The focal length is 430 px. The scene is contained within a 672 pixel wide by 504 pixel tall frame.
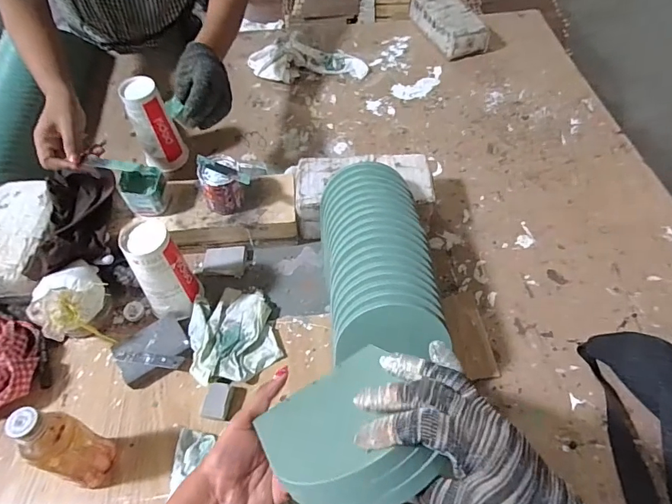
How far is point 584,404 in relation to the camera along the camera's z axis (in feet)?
1.99

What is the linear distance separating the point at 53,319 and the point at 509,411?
2.072ft

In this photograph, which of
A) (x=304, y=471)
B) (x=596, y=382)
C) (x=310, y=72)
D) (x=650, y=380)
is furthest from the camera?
(x=310, y=72)

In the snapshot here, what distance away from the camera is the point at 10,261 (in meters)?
0.64

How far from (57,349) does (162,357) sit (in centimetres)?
18.5

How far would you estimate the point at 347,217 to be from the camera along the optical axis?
0.61 metres

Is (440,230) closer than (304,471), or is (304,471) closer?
(304,471)

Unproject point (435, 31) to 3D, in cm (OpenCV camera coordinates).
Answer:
(24.4, -54.7, 107.2)

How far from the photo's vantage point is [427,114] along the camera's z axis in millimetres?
956

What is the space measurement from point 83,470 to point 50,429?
9.4 centimetres

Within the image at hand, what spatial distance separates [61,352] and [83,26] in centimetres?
77.1

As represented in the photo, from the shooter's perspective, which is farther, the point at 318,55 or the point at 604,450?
the point at 318,55

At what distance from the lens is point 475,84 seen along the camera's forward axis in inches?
39.95

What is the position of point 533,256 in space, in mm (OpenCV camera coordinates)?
(336, 7, 749)

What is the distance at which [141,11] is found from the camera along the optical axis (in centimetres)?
95.8

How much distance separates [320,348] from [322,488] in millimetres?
370

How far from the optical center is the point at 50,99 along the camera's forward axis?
0.65 meters

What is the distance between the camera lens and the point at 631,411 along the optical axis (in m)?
0.60

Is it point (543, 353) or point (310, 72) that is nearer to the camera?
point (543, 353)

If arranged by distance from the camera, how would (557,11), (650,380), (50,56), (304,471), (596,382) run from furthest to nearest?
(557,11), (50,56), (596,382), (650,380), (304,471)

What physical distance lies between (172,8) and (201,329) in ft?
2.58

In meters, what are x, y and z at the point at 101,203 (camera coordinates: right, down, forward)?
(-0.391, -0.082, 0.702)

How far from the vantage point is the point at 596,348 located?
62.3cm
